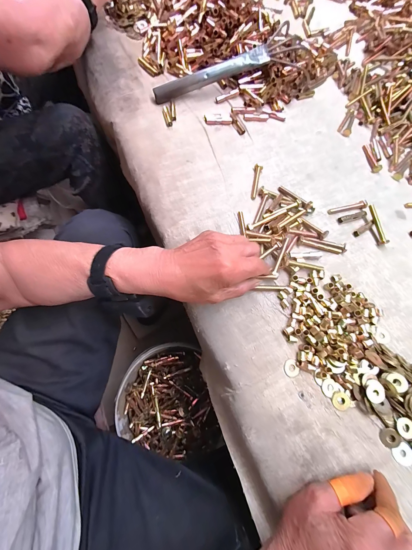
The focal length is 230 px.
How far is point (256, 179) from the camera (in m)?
0.39
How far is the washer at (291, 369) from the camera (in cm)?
29.9
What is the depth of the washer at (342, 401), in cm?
28.6
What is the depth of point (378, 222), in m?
0.36
